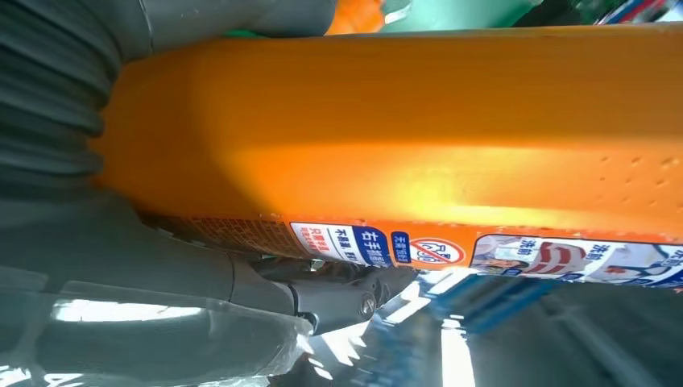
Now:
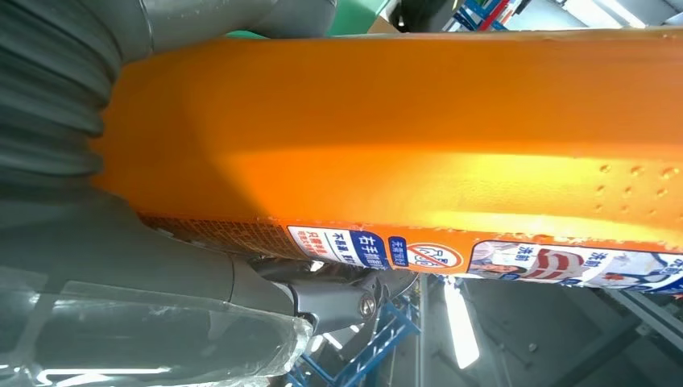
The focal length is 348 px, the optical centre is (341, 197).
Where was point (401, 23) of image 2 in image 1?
hidden
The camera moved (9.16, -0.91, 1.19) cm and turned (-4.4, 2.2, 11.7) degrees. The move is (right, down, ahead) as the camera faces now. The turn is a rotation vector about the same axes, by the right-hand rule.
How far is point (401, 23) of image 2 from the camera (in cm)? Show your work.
Match in image 1: hidden, so can't triangulate
Estimated depth ≈ 89.4 cm
